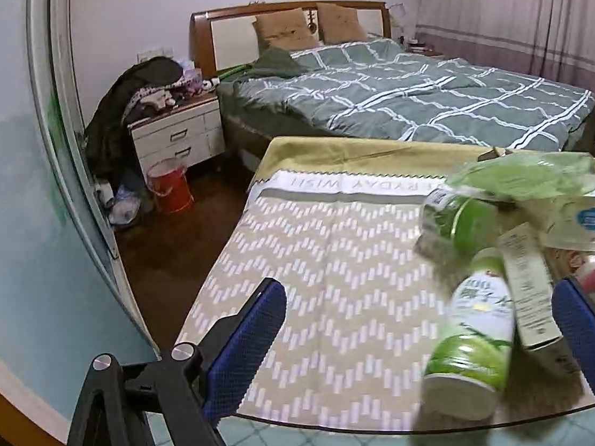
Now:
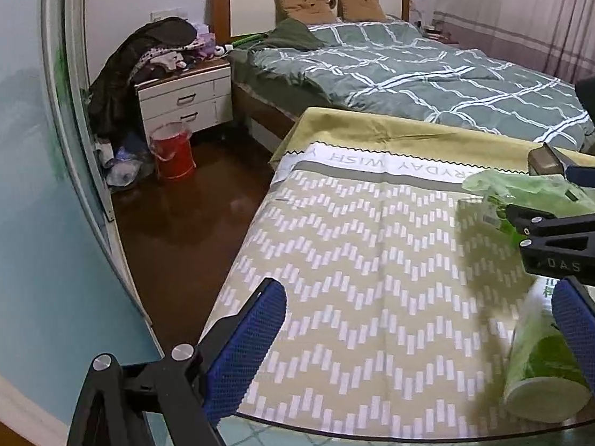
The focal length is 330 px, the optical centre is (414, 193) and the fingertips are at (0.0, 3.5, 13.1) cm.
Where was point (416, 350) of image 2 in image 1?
[348, 350]
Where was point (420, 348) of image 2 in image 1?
[352, 348]
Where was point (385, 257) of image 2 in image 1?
[329, 269]
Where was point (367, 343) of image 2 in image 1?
[306, 344]
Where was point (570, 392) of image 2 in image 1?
[474, 391]
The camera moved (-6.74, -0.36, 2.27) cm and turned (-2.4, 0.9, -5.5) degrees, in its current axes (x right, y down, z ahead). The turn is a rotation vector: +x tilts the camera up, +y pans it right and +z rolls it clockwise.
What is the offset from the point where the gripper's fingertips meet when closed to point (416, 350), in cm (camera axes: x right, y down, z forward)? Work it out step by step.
Match in image 1: (348, 350)
Lens distortion: too large to triangulate
Depth ≈ 21.3 cm
Right of the camera ≈ 0.1 cm
Down from the camera ≈ 11.0 cm
Offset = (right, down, depth) − fingertips = (0.1, 11.0, 21.3) − (0.0, 3.5, 13.1) = (0.1, 7.5, 8.2) cm
Would closing now pinch that exact spot? no
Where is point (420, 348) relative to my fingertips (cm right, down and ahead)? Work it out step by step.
Match in image 1: (352, 348)
Lens distortion: too large to triangulate
Depth ≈ 21.5 cm
Right of the camera ≈ 0.4 cm
Down from the camera ≈ 11.0 cm
Offset = (right, down, depth) − fingertips = (0.4, 11.0, 21.5) − (0.0, 3.5, 13.1) = (0.4, 7.5, 8.4) cm
Would closing now pinch that exact spot? no
